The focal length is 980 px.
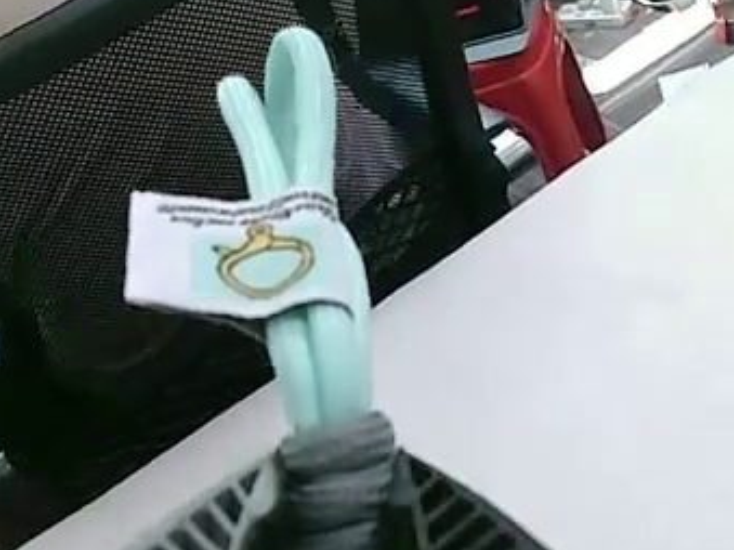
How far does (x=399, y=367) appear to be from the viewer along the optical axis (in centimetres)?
51.5

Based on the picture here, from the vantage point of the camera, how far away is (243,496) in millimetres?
122

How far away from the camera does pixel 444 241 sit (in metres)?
0.804

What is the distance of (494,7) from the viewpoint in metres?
1.500

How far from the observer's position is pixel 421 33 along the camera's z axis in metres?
0.693

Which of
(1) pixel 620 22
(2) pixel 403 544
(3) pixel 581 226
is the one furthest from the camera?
(1) pixel 620 22

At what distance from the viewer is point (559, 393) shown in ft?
1.494

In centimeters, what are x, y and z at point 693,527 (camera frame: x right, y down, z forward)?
(12.6, 9.7, 37.5)

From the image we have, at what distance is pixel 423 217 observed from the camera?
776 millimetres

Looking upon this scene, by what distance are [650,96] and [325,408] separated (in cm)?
202.5

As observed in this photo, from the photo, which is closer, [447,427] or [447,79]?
[447,427]

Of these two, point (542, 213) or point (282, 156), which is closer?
point (282, 156)

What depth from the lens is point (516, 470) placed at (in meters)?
0.432

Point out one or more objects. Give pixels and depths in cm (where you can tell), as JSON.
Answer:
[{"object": "mint-green loop strap", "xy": [297, 135]}, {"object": "small white tag", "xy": [247, 252], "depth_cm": 13.8}]

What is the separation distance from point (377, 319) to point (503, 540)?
0.442m

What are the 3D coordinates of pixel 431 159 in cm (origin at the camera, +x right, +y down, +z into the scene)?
(5.1, -9.1, 76.6)

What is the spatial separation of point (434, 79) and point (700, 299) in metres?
0.325

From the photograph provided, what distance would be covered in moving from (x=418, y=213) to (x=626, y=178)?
0.242 metres
